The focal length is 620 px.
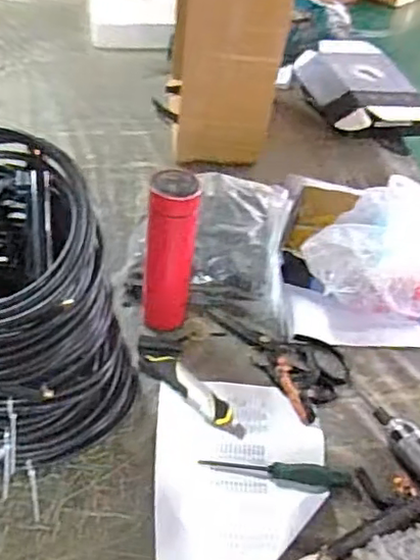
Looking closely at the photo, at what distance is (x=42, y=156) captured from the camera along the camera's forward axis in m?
0.692

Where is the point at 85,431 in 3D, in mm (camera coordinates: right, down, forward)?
(-154, 189, 737)

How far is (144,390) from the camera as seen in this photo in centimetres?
81.5

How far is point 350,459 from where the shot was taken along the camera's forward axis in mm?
770

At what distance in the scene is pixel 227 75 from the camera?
1.096 m

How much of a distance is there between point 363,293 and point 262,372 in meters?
0.179

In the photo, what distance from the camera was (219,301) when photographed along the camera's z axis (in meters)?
0.932

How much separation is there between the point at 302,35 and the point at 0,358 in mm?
1220

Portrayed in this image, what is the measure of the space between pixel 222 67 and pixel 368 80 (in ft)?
1.531

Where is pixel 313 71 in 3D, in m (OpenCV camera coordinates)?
(0.223, -0.450, 1.470)

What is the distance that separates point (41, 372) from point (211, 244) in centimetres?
38.2

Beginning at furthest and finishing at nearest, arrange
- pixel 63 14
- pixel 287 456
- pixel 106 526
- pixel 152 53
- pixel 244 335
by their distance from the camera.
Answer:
pixel 63 14 → pixel 152 53 → pixel 244 335 → pixel 287 456 → pixel 106 526

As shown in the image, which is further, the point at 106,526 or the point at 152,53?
the point at 152,53

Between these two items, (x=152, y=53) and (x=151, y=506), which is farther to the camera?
(x=152, y=53)

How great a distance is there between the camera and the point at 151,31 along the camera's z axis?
158.1 centimetres

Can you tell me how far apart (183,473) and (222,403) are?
110 millimetres

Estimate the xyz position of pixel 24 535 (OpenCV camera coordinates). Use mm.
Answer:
(-209, 288, 648)

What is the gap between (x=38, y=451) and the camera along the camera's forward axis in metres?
0.700

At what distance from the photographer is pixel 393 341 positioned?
0.923 meters

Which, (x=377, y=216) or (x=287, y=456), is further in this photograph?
(x=377, y=216)

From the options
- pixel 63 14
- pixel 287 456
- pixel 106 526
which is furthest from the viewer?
pixel 63 14

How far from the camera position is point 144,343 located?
0.869 m

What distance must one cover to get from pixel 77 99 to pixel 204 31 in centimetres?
42.5
